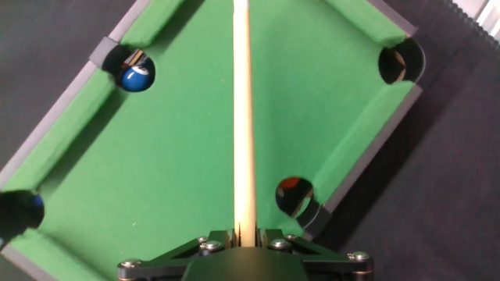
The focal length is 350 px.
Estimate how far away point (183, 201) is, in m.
0.302
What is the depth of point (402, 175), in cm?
37.3
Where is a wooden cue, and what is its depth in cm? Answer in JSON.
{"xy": [243, 117], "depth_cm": 19.0}
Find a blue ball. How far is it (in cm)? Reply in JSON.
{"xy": [137, 76], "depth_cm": 29.9}
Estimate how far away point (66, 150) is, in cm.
28.1
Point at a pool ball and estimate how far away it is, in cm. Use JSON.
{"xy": [291, 186], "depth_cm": 33.9}
